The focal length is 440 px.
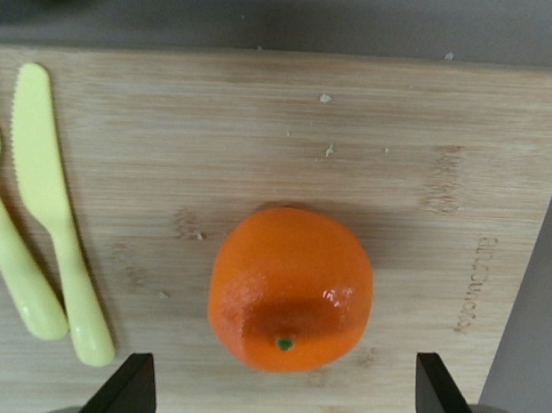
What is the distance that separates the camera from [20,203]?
219 mm

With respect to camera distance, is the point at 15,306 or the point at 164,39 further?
the point at 15,306

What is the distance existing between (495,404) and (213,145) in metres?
0.27

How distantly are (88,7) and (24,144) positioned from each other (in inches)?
2.59

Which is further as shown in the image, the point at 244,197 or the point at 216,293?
the point at 244,197

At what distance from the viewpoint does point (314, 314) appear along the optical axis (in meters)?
0.18

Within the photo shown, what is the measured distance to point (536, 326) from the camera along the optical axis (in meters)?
0.27

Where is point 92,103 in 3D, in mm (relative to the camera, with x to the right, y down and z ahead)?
(-78, -44, 195)

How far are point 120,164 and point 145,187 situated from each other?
0.050ft

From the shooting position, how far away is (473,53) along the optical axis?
18.9 cm

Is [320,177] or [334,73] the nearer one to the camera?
[334,73]

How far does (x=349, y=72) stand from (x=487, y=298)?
150 mm

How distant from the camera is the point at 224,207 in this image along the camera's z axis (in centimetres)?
21.8

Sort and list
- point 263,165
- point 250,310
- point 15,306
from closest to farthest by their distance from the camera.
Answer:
point 250,310, point 263,165, point 15,306

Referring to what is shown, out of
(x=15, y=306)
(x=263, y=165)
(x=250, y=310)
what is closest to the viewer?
(x=250, y=310)

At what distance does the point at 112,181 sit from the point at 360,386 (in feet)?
0.63

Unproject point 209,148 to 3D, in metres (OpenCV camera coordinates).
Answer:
(-0.030, -0.026, 0.203)

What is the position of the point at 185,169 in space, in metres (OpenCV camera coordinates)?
(-0.041, -0.017, 0.209)

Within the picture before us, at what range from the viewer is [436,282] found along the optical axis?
0.23 metres

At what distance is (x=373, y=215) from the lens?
21.6 centimetres

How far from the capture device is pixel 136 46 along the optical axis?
0.19 metres

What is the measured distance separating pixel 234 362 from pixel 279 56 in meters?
0.18

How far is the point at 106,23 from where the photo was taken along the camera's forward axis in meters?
0.19
